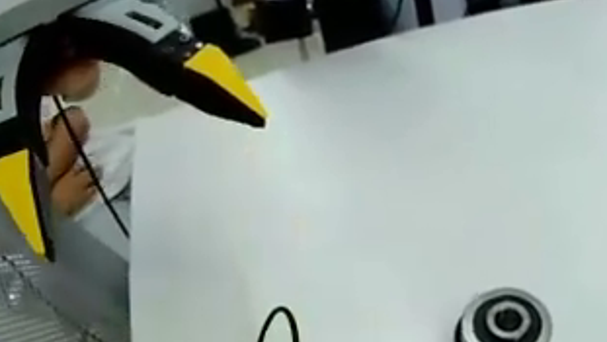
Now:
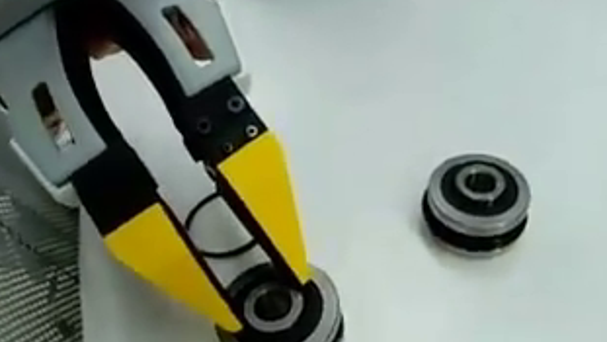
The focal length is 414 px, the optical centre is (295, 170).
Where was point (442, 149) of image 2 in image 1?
[476, 272]
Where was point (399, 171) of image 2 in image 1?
[435, 295]
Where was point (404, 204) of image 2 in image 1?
[434, 323]
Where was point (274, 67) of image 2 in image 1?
[316, 170]
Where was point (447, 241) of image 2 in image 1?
out of view
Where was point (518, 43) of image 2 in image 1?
[551, 145]
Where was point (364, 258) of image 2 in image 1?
out of view
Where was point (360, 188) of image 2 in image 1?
[398, 313]
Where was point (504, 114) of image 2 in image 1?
[536, 231]
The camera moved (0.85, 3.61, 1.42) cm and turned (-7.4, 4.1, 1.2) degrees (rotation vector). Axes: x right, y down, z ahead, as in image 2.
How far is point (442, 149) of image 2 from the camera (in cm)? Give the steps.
Match in image 1: (476, 272)
Lens distortion: too large to triangulate
Depth by eye ≈ 19.8 cm
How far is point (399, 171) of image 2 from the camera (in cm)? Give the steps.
Match in image 1: (435, 295)
Lens distortion: too large to triangulate
Depth by eye ≈ 19.2 cm
